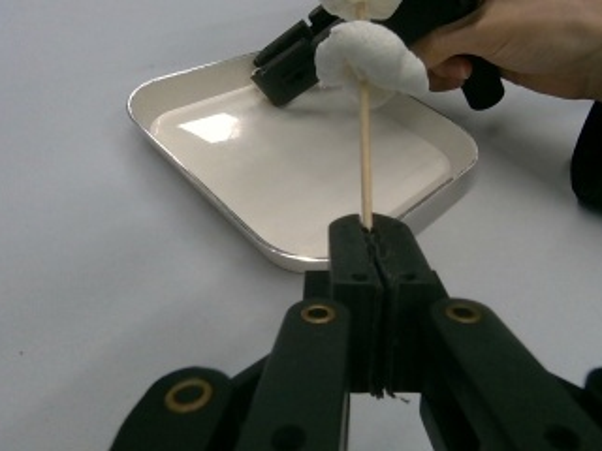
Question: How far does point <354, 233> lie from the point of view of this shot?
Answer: around 4.0 inches

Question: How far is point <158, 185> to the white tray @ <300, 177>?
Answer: around 2.7 inches

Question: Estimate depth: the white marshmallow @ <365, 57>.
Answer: around 4.4 inches

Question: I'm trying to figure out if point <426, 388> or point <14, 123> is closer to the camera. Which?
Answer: point <426, 388>

